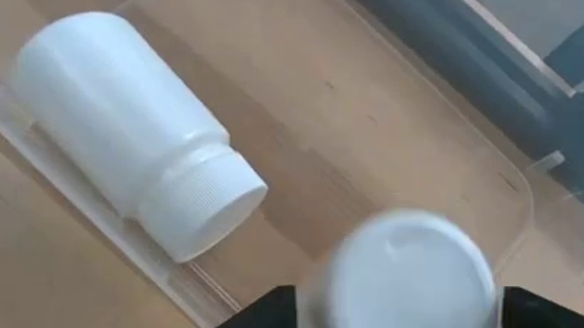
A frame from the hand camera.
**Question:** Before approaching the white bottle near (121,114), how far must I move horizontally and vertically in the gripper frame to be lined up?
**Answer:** Left 7.4 cm / up 4.0 cm.

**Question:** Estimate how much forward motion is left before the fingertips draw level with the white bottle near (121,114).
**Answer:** 2.9 cm.

